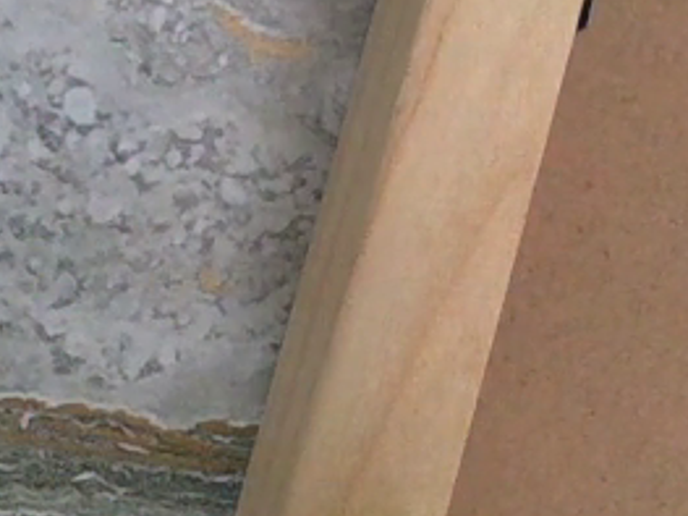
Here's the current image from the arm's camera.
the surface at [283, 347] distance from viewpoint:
4.0 inches
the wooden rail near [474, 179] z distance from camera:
3.7 inches
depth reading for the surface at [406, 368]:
3.7 inches
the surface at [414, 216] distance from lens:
3.6 inches
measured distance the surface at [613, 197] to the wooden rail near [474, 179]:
0.9 inches
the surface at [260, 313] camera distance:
4.0 inches
